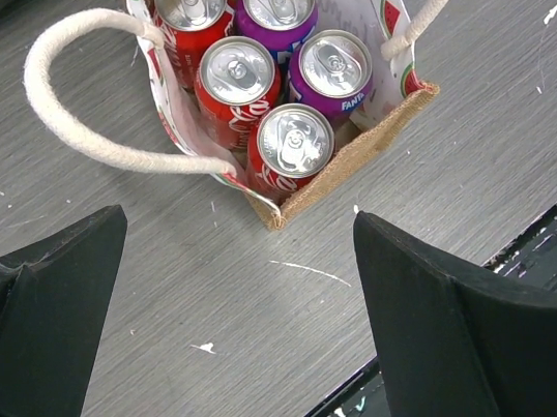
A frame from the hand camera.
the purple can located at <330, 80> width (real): 6.2cm
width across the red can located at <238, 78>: 5.7cm
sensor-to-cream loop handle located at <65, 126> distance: 15.2cm
